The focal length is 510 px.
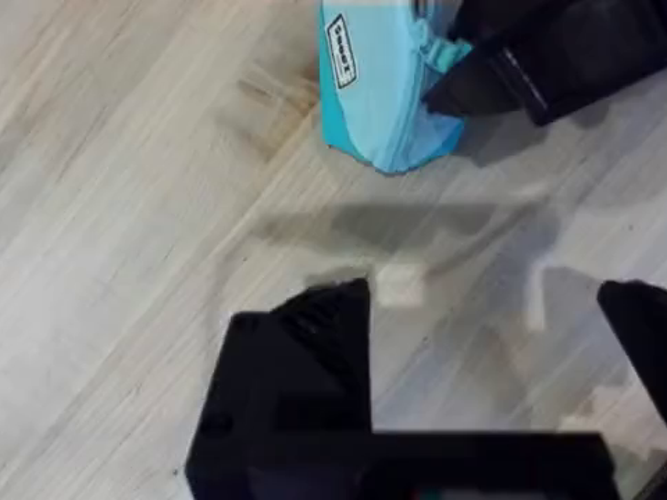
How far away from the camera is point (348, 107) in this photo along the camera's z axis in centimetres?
26.1

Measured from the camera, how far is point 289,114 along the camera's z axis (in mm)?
302

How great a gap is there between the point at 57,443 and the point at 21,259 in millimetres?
114

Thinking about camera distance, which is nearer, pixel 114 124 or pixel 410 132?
pixel 410 132

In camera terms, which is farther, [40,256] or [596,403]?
[40,256]

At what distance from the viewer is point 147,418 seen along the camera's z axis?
311mm

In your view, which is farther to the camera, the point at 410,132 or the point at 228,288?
the point at 228,288

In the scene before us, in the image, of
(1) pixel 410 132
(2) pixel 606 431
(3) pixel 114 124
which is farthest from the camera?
(3) pixel 114 124

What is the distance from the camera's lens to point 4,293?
322 millimetres

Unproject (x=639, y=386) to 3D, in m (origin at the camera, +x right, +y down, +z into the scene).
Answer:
(0.176, 0.079, 0.277)

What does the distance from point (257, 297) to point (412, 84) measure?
15.5 cm

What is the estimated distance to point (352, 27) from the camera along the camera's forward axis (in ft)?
0.787

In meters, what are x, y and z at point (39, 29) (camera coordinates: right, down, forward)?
(-0.176, -0.133, 0.320)

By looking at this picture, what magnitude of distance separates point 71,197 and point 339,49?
7.31 inches

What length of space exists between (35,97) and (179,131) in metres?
0.091

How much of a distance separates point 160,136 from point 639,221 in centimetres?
28.5

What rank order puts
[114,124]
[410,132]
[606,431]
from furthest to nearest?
[114,124]
[606,431]
[410,132]

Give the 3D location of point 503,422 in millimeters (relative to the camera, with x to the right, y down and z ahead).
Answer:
(99, 101, 287)

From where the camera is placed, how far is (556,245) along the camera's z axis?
283 millimetres

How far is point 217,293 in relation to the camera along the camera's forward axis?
0.307 meters

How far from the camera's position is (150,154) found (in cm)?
31.2

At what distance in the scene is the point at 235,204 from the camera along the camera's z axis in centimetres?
30.6

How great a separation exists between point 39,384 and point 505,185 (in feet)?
0.993
